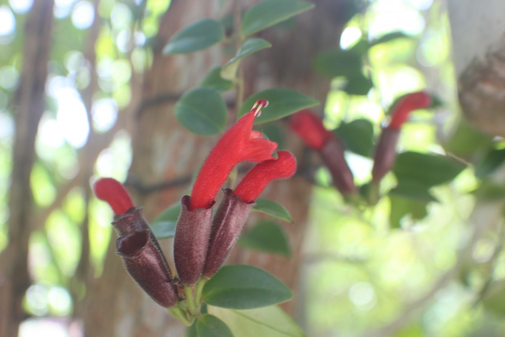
(1) Quick check: how far is the green leaf near 244,288 from the fuzzy flower tube near 210,187? Tell me briefly.
Solution: About 31 millimetres, straight-line.
(2) How long would the curved red flower near 230,157 be if I held it up to a ruler? Tell me briefly.
Solution: Roughly 37 millimetres at its longest.
(3) The red tubular flower near 137,243: how long? Tell me briefly.
Solution: That's around 40 millimetres.
(4) How much jaw opening does the curved red flower near 230,157 require? Tell me briefly.
Solution: Probably around 13 millimetres.
(5) Check the length of the fuzzy flower tube near 210,187. Tell me briefly.
Solution: My estimate is 55 millimetres.
(6) Looking at the picture, what's the actual width of the green leaf near 244,288? Tell me briefly.
Solution: roughly 12 millimetres
(7) What distance separates the red tubular flower near 137,243 from the curved red flower near 230,157? Tell me briefly.
Solution: Roughly 35 millimetres in a straight line.
(8) Jaw opening for the red tubular flower near 137,243? Tell me briefly.
Solution: It measures about 11 millimetres.
